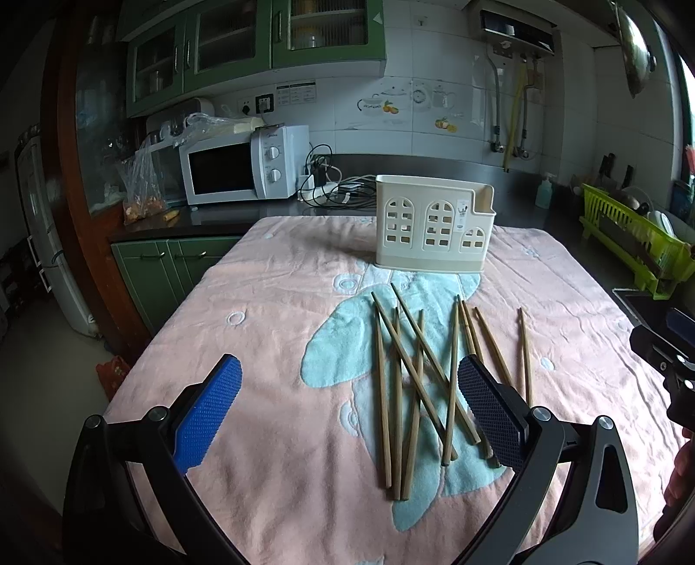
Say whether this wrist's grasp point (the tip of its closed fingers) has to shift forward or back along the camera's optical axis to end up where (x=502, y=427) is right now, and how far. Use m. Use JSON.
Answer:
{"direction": "back", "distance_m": 0.064}

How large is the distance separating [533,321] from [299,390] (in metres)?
0.324

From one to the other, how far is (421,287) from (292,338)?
202 millimetres

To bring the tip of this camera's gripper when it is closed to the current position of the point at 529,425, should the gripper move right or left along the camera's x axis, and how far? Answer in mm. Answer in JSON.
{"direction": "right", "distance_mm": 56}

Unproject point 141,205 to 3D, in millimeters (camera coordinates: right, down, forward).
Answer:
(-854, -307, 816)

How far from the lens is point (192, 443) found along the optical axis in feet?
0.204

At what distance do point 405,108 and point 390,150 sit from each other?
20.1 cm

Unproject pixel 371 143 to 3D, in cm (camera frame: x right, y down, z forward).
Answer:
(8.9, -59.1, 104.2)

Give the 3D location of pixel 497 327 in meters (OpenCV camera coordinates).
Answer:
(0.195, 0.061, 0.313)

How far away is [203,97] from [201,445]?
50.98 inches

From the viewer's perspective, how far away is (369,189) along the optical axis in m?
0.951

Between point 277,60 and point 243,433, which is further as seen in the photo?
point 277,60

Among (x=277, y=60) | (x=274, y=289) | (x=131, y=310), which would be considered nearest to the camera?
(x=274, y=289)

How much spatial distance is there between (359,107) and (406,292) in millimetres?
946

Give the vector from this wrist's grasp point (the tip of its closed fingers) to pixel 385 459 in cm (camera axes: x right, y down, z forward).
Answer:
(2.9, 11.1, 5.2)

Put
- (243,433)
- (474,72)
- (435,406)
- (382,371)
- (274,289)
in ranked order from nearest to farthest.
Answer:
(243,433), (435,406), (382,371), (274,289), (474,72)

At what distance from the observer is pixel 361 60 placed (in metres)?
0.619

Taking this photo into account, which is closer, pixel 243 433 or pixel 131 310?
pixel 243 433

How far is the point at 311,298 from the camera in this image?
36.6 centimetres

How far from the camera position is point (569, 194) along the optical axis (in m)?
0.800

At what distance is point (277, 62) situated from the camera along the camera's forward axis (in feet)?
2.042

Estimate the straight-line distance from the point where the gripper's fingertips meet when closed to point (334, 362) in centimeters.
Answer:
15.7

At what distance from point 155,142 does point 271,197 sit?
0.699 m

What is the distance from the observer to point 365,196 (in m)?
0.874

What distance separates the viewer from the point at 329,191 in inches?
36.03

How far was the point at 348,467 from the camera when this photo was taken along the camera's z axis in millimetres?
179

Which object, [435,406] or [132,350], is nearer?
[435,406]
